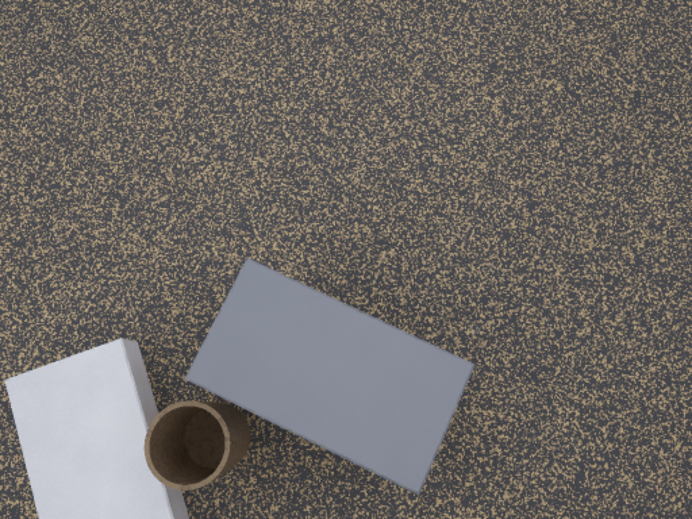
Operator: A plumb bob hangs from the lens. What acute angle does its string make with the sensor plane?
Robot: 78°
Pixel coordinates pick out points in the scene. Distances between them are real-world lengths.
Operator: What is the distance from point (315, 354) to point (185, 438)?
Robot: 100 millimeters
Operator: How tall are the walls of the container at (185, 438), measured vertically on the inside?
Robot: 48 millimeters
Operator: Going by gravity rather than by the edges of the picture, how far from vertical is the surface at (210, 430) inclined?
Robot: 90°
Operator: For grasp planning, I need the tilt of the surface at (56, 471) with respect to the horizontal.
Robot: 0°
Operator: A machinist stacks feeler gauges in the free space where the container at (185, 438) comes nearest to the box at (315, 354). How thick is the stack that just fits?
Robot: 7 millimeters
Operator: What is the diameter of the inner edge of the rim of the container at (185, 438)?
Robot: 28 millimeters
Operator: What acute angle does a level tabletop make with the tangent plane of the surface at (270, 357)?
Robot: 0°
